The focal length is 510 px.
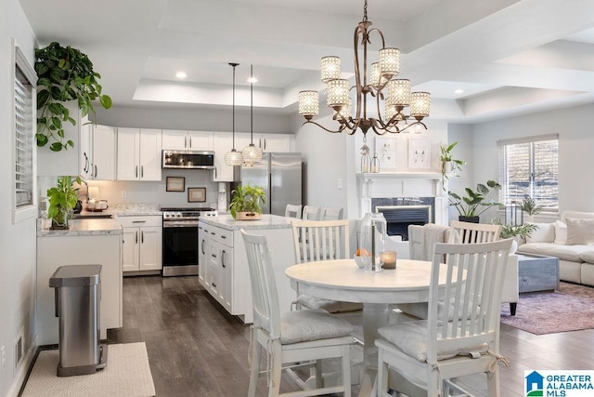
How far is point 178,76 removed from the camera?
6.90 meters

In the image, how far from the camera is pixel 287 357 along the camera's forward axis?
8.27 ft

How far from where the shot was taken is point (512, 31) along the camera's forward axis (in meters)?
4.01

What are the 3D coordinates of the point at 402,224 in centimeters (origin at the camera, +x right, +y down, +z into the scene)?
(166, 41, 797)

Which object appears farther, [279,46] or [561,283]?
[561,283]

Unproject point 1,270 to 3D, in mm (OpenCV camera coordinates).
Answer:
(-1531, 370, 2615)

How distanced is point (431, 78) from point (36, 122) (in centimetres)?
397

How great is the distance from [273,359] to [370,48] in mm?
3123

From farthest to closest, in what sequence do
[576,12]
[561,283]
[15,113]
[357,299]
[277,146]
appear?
[277,146]
[561,283]
[576,12]
[15,113]
[357,299]

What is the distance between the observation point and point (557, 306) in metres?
5.15

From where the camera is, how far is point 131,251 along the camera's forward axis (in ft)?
23.2

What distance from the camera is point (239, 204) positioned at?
209 inches

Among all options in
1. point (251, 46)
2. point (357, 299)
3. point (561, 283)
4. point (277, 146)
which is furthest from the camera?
point (277, 146)

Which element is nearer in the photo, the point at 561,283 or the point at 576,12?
the point at 576,12

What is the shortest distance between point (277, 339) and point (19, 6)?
267 cm

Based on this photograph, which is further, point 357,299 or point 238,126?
point 238,126

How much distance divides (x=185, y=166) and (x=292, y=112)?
195cm

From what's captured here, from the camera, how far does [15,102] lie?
10.0 feet

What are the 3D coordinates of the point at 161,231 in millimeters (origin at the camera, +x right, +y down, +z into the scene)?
(-1942, 477, 7215)

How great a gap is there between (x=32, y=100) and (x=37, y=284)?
1.37m

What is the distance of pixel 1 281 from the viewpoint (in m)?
2.62

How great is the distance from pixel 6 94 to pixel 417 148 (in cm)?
654

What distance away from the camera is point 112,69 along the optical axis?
5070 mm
